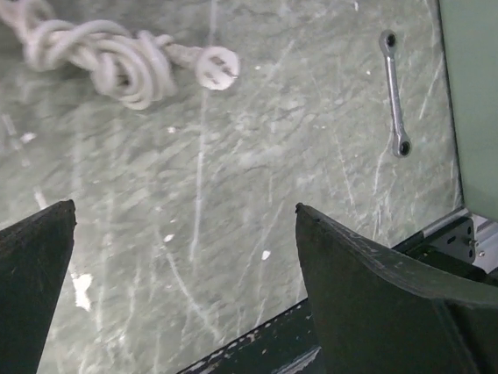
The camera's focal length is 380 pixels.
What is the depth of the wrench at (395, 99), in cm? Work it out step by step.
Actual size: about 14.2 cm
Edge pixels: (387, 30), (402, 156)
Apparent size = sqrt((402 - 387)^2 + (156 - 30)^2) = 127 px
Depth = focal length * actual size / apparent size = 380 * 14.2 / 127 = 42.5 cm
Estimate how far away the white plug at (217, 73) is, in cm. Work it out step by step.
Actual size: about 3.3 cm
Edge pixels: (217, 46), (217, 89)
Apparent size = 89 - 46 = 43 px
Depth = focal length * actual size / apparent size = 380 * 3.3 / 43 = 29.2 cm
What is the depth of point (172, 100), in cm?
31.7
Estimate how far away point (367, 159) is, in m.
0.415
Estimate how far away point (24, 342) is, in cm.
10.7
